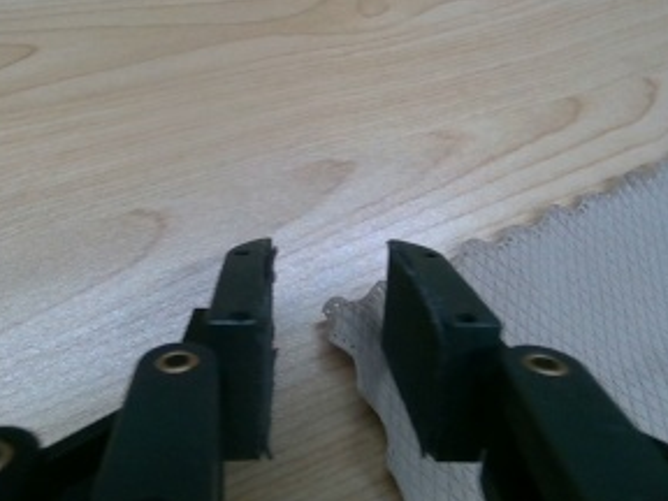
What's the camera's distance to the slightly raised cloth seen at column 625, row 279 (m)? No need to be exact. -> 0.14
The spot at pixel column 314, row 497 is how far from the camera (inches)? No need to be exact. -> 4
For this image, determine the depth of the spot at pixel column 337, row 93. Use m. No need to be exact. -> 0.15
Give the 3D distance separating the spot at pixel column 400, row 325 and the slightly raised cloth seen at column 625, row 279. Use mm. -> 83
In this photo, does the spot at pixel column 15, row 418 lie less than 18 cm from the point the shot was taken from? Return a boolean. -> true
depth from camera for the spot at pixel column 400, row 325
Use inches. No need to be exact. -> 3
